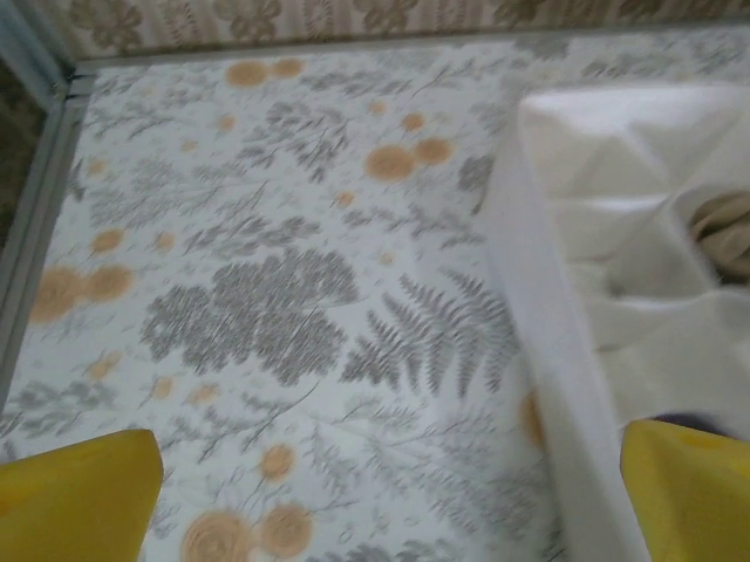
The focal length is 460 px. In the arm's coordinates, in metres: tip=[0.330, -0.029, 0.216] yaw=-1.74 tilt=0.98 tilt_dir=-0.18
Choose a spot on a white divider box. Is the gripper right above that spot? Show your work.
White divider box: pixel (634, 333)
Spot straight below the gripper: (384, 511)
Offset right in the image ≈ 0.147 m
Offset up in the image ≈ 0.088 m
Image right, in the arm's axes = (cos(yaw), sin(yaw)) = (cos(-1.74), sin(-1.74)) = (-0.168, -0.986)
Image up, in the arm's axes = (-sin(yaw), cos(yaw)) = (0.986, -0.168)
Move = offset right × image right + offset up × image up = 0.147 × (-0.168, -0.986) + 0.088 × (0.986, -0.168) = (0.062, -0.160) m
Goal = tip + move = (0.330, -0.029) + (0.062, -0.160) = (0.392, -0.189) m
Distance to move = √(0.062² + (-0.160)²) = 0.172 m
Lined up (within 0.02 m)? 0.172 ≥ 0.02, so no
